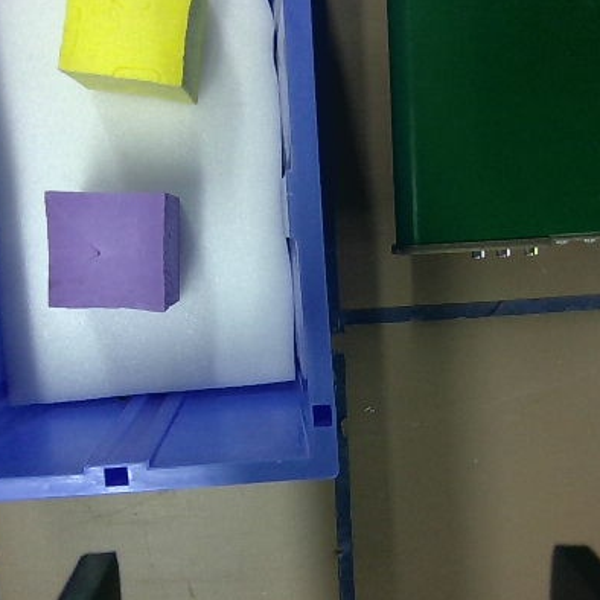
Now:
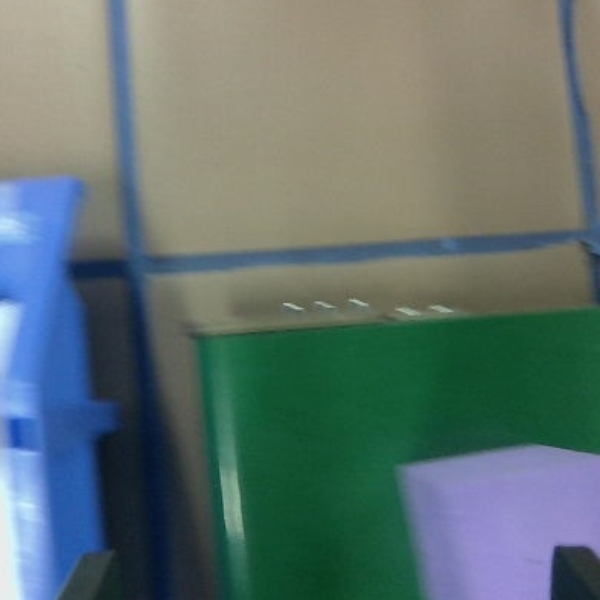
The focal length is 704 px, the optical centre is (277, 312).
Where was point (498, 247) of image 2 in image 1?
out of view
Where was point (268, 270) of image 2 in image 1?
out of view
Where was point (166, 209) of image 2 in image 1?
out of view
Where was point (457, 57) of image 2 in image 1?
out of view
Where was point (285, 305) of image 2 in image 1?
out of view
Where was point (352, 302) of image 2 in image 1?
out of view
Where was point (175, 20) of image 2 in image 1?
out of view
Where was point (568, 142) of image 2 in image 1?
out of view
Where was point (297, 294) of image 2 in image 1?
out of view
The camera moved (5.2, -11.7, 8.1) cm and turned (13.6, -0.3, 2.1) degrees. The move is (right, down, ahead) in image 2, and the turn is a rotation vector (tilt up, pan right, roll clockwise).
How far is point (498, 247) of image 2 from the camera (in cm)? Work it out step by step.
Match in image 1: out of view, so can't triangulate
Depth by eye ≈ 36.9 cm
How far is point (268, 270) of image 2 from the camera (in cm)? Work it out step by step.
Match in image 1: out of view, so can't triangulate
Depth by eye ≈ 36.9 cm
